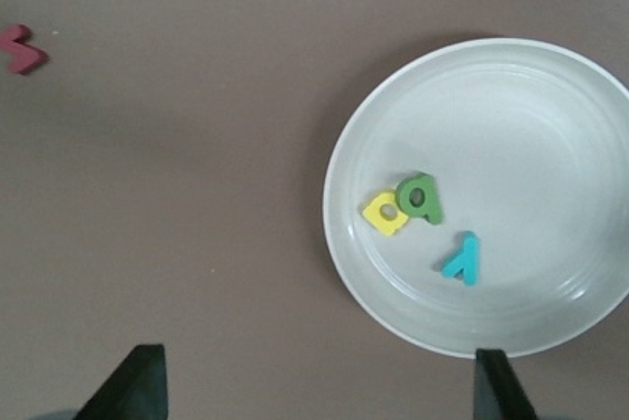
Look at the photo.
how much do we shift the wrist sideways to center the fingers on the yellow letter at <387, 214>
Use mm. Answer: 27 mm to the right or so.
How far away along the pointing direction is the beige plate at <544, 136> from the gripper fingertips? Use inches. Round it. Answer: The beige plate at <544, 136>: 8 in.
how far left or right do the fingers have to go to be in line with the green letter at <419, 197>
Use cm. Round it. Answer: For the green letter at <419, 197>: 5 cm to the right.
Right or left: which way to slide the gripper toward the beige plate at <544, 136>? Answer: Should be right.
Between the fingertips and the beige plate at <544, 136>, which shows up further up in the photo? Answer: The beige plate at <544, 136> is further up in the photo.
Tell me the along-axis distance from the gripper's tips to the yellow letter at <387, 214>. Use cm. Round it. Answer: Around 20 cm forward.
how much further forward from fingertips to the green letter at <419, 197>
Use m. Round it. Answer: Roughly 0.20 m ahead of the tips.
